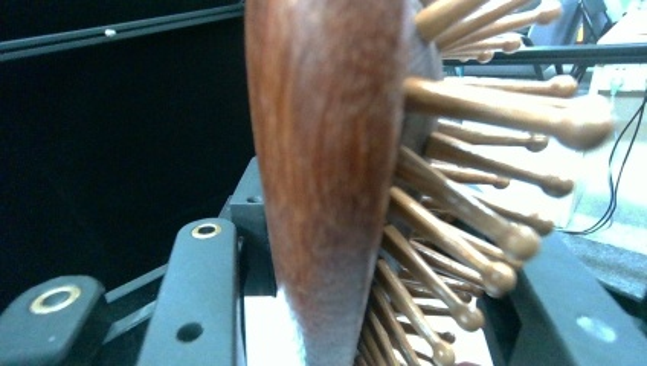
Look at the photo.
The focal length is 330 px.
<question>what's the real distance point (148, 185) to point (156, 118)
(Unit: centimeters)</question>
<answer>22.9 cm.</answer>
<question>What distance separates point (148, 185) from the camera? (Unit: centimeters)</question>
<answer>112.0 cm.</answer>
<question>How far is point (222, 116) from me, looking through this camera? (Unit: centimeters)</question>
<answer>122.5 cm.</answer>
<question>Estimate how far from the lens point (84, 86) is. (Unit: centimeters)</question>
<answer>91.7 cm.</answer>
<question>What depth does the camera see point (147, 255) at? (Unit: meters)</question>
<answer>1.194 m.</answer>
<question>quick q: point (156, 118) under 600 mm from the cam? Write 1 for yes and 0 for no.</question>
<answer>0</answer>
